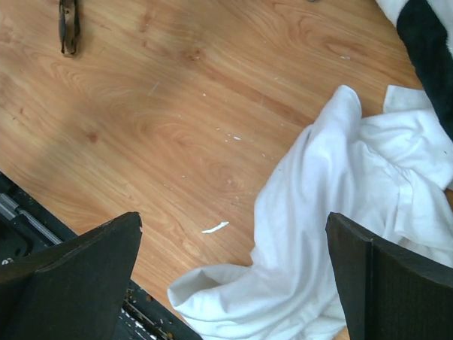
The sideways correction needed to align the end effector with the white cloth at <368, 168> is 122 millimetres to the right.
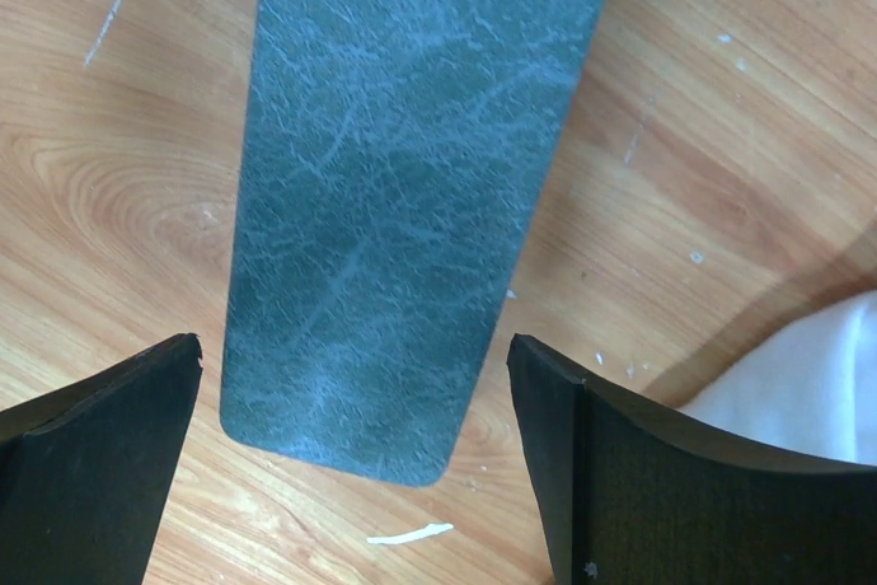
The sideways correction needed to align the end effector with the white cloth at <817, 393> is 115 millimetres to the right.
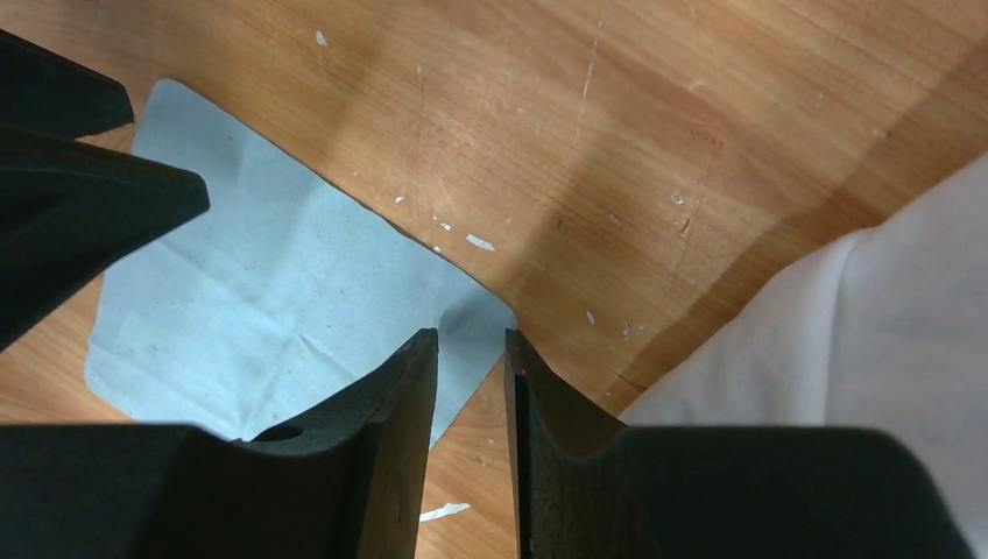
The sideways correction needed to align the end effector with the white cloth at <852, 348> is 77 millimetres to the right.
